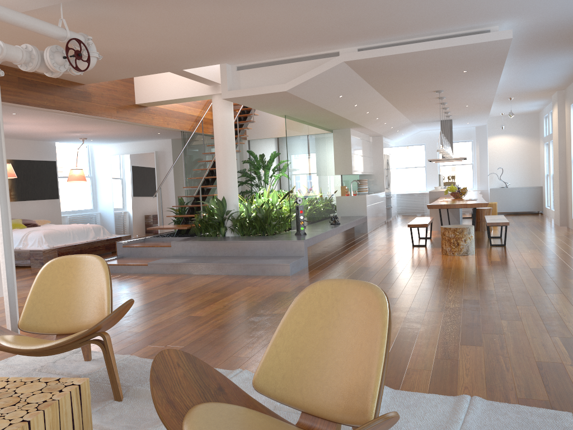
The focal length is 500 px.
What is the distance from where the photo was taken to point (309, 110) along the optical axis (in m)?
7.72

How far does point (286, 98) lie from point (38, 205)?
22.5 ft

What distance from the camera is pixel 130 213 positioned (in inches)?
477

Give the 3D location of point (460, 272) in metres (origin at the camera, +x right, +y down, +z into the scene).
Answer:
(2.03, 0.67, 5.77)

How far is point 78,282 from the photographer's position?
3185 millimetres

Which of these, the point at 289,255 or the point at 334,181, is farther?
the point at 334,181

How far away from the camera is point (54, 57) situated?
402 cm

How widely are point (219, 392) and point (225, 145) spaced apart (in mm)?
6142

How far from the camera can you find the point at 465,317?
3.95 meters

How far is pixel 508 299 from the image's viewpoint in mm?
4446

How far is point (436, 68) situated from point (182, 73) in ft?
11.0

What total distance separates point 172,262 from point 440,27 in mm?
4411

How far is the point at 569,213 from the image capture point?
9.63 m

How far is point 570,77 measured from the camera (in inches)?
335

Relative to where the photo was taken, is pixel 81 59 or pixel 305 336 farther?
pixel 81 59

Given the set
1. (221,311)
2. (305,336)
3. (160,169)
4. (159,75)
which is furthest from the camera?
(160,169)

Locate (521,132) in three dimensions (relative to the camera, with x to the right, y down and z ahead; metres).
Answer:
(6.47, -2.25, 13.64)

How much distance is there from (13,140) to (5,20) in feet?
24.8

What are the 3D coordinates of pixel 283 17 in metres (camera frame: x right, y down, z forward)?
(-0.02, -1.87, 4.69)

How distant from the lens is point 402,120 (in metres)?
11.5

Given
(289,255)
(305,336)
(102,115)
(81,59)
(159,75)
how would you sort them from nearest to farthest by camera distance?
(305,336), (81,59), (289,255), (102,115), (159,75)

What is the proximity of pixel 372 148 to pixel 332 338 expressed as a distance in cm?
1154
